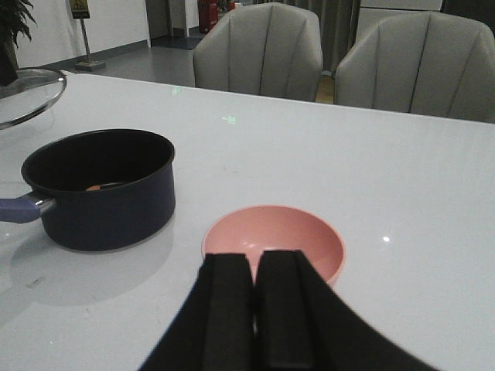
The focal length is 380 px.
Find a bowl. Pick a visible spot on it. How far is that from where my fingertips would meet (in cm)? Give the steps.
Where the fingertips would meet: at (255, 281), depth ≈ 11.7 cm
Bowl: at (253, 229), depth ≈ 41.2 cm
Ahead = object depth - fingertip depth = 41.2 - 11.7 = 29.5 cm
Right of the fingertips ≈ 0.6 cm
Down from the fingertips ≈ 2.6 cm
Distance = sqrt(ahead^2 + right^2 + down^2) = sqrt(29.5^2 + 0.6^2 + 2.6^2) = 29.6 cm
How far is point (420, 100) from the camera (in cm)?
121.4
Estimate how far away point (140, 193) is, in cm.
41.6
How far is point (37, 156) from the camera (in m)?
0.453
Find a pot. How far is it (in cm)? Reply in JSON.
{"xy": [102, 195], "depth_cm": 39.3}
